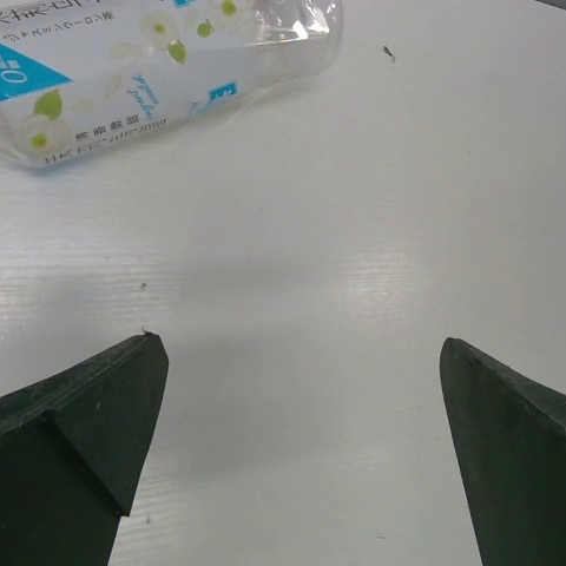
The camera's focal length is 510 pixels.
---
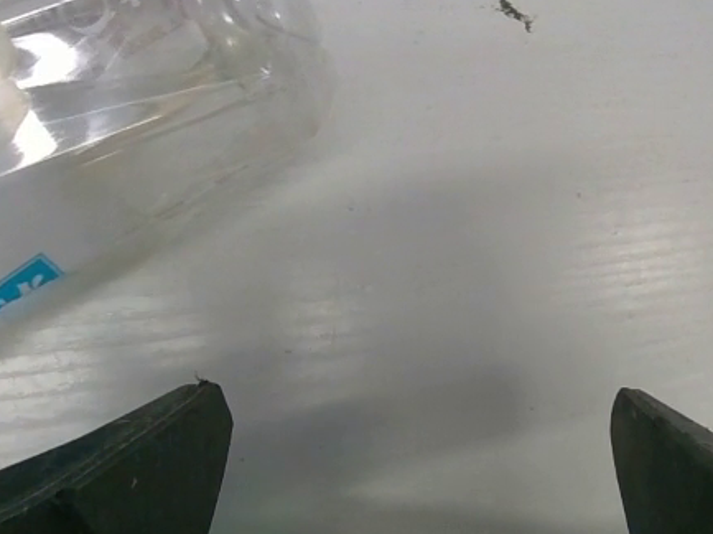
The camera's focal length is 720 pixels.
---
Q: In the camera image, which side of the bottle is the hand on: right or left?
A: right
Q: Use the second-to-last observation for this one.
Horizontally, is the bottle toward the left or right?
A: left
